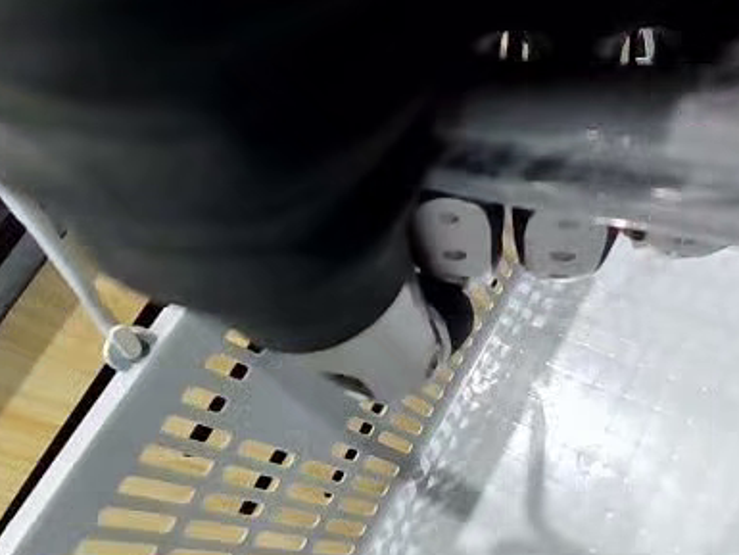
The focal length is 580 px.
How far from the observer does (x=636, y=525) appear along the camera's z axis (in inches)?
10.80

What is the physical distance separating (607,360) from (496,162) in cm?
27.9

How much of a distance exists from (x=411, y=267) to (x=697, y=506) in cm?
25.5

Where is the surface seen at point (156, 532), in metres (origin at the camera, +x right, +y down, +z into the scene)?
(-0.093, 0.114, 0.270)

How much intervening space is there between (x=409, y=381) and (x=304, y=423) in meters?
0.202

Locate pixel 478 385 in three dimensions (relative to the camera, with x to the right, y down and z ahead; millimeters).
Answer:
(68, 67, 350)

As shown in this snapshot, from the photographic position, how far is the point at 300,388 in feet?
0.999

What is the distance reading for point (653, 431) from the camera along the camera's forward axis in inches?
11.32

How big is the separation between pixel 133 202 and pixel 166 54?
1.9 centimetres

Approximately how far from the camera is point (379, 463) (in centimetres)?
34.2

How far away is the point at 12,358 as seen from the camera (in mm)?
443

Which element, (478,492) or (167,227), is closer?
(167,227)

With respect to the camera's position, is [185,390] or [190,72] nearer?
[190,72]

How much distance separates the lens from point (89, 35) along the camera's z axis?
0.162ft

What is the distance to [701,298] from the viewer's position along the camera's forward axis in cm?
29.4

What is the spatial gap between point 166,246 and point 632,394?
29.3 cm

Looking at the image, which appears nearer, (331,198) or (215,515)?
(331,198)

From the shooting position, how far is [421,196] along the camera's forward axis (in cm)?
8.7

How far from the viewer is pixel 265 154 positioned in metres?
0.060

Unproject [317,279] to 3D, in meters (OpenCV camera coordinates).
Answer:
(-0.007, 0.000, 0.079)
